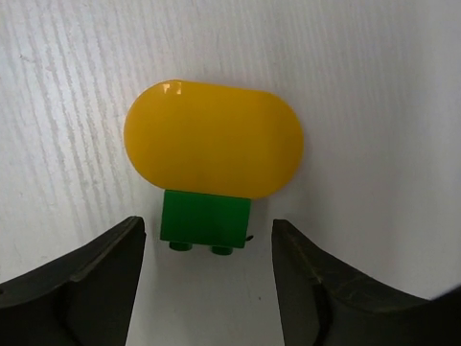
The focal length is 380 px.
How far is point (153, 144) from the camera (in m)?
0.13
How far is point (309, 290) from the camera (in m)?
0.09
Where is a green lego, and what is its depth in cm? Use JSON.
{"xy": [213, 220], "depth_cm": 13.8}
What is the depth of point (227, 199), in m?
0.14
